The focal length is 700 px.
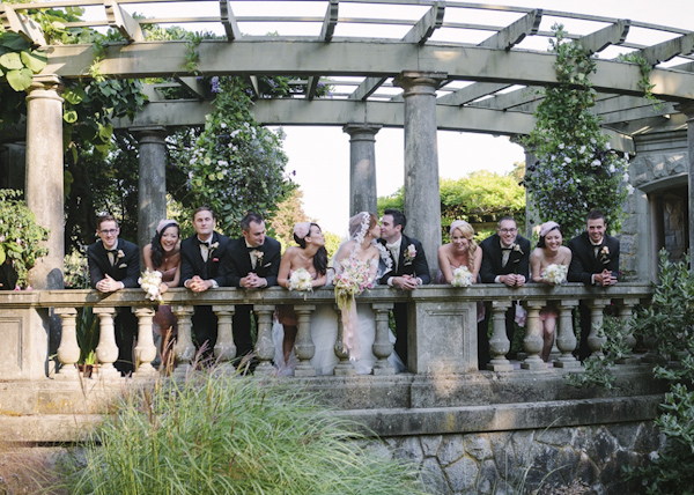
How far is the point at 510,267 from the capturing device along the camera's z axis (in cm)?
599

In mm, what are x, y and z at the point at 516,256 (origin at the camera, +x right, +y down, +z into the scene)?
(1440, 74, 5973)

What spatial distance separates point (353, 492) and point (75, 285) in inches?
281

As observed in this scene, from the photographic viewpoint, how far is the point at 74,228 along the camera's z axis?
35.4 feet

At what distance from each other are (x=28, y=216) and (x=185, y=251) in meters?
1.49

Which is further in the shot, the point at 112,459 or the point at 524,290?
the point at 524,290

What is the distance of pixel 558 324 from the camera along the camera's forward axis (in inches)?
226

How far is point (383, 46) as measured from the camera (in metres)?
6.87

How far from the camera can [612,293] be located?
568 centimetres

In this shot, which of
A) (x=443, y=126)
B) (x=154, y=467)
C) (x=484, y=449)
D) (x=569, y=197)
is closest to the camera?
(x=154, y=467)

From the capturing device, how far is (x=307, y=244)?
18.4 ft

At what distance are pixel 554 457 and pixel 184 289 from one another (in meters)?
3.06

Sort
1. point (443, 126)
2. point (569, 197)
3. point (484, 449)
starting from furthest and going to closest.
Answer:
point (443, 126), point (569, 197), point (484, 449)

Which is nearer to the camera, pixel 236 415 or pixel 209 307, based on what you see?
pixel 236 415

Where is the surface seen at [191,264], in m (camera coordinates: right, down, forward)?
(-1.25, 0.13, 5.63)

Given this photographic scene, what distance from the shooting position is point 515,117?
33.9 feet

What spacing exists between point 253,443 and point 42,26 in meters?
4.93

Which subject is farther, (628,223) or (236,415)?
(628,223)

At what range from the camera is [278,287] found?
5230 mm

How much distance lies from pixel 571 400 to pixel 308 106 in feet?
18.4

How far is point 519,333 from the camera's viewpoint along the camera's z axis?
8.42 metres

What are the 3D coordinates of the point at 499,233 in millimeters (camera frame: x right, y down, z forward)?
(1297, -123, 5996)

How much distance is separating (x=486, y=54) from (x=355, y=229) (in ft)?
8.17
